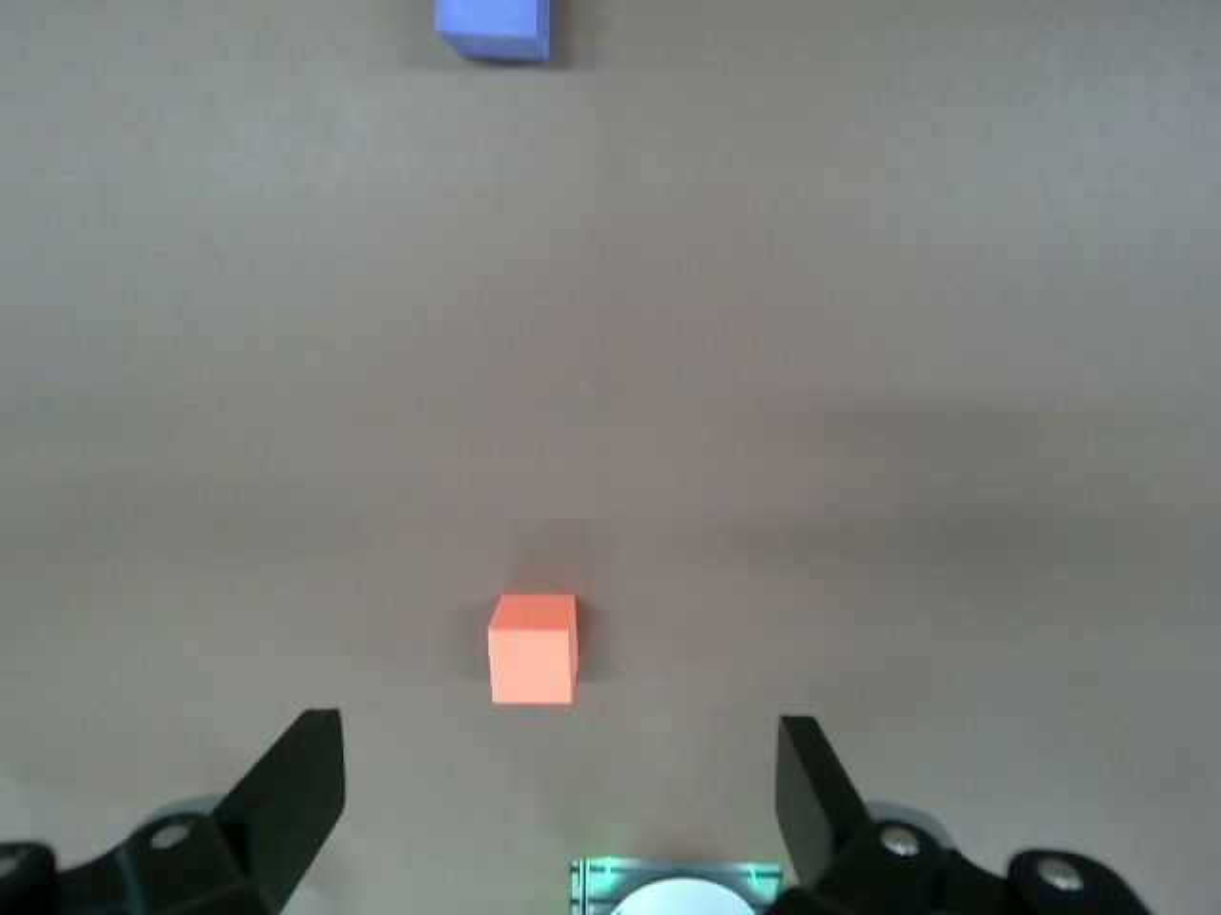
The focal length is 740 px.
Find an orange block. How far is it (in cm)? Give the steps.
Position in the image: (531, 650)
Endpoints: (533, 593), (533, 704)
Size in pixels = 704 - 593 = 111 px
True size ≈ 8.5 cm
Depth = focal length × true size / size in pixels = 740 × 8.5 / 111 = 56.7 cm
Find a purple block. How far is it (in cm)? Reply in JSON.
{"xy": [493, 29], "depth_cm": 42.1}
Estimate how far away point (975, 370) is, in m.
0.532
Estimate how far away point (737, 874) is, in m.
0.674
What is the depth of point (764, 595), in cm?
59.0
